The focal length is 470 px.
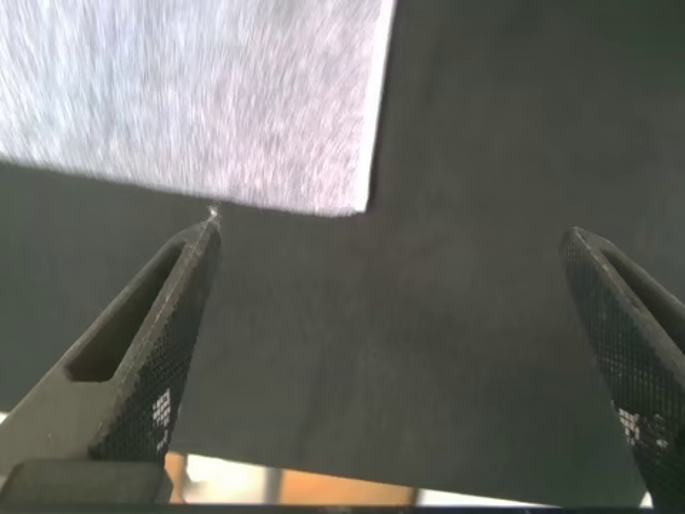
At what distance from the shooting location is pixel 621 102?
0.26 metres

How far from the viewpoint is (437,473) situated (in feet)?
1.04

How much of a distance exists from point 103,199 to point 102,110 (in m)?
0.05

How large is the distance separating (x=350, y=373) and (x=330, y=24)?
0.677ft

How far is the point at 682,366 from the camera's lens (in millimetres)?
79

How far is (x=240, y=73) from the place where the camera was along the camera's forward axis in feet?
0.84

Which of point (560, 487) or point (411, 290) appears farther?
point (560, 487)

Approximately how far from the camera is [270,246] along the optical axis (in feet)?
0.92

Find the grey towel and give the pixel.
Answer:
[146, 86]

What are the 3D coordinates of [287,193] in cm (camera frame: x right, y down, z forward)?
(-3.1, -3.7, 27.0)

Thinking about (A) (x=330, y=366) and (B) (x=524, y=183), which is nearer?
(B) (x=524, y=183)

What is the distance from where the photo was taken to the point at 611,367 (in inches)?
3.94

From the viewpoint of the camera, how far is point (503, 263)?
281 mm

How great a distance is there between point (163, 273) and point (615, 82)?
26.7 centimetres

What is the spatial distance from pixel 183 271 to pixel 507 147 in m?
0.22

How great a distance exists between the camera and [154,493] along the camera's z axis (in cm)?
6.1

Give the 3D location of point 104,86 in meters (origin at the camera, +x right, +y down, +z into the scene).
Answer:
(-0.130, -0.094, 0.258)
